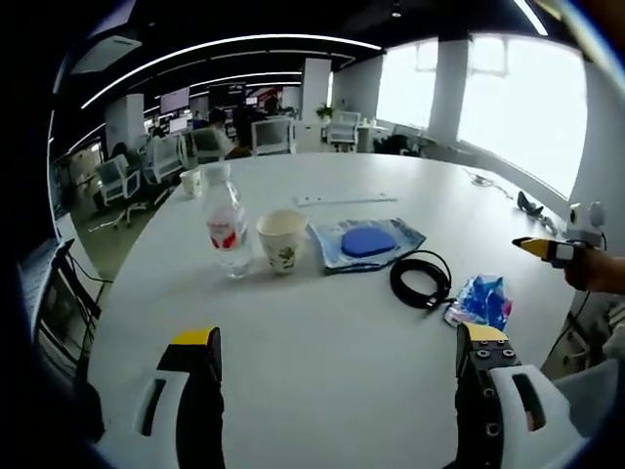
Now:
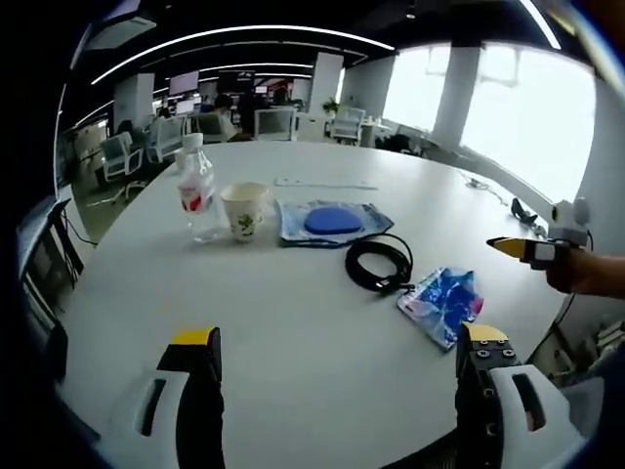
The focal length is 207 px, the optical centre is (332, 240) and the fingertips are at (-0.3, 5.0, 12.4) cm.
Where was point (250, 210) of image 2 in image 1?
[292, 243]
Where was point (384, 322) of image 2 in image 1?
[433, 338]
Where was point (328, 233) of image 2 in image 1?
[366, 254]
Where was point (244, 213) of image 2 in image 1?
[286, 246]
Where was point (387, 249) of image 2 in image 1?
[425, 265]
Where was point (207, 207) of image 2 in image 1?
[242, 243]
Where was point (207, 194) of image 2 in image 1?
[241, 229]
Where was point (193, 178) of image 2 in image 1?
[223, 212]
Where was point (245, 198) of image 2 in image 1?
[285, 231]
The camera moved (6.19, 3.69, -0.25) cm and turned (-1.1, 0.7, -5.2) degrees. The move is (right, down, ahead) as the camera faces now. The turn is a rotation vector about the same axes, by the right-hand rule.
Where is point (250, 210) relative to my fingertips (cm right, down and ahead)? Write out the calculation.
In image 1: (292, 243)
Lens distortion: too large to triangulate
Depth by eye ≈ 28.9 cm
Right of the camera ≈ -12.2 cm
Down from the camera ≈ -4.5 cm
Offset = (right, down, depth) - fingertips = (-12.2, -4.5, 28.9) - (-0.3, 5.0, 12.4) = (-11.9, -9.5, 16.5) cm
Would closing now pinch that exact spot? no
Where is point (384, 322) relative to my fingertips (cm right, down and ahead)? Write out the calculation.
In image 1: (433, 338)
Lens distortion: too large to triangulate
Depth by eye ≈ 24.2 cm
Right of the camera ≈ 6.6 cm
Down from the camera ≈ 10.4 cm
Offset = (right, down, depth) - fingertips = (6.6, 10.4, 24.2) - (-0.3, 5.0, 12.4) = (6.9, 5.4, 11.8) cm
Would closing now pinch that exact spot? no
